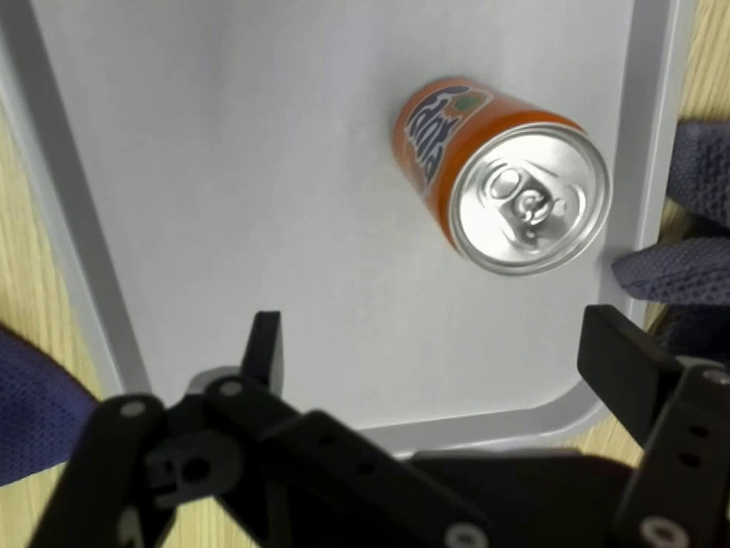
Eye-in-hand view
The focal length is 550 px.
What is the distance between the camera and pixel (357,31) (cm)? 25.0cm
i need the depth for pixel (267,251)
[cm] 29.3cm
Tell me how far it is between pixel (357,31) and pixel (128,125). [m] 0.115m
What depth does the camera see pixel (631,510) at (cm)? 7.5cm
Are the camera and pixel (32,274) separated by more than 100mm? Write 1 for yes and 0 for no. 1
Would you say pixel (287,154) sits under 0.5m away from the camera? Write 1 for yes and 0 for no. 1
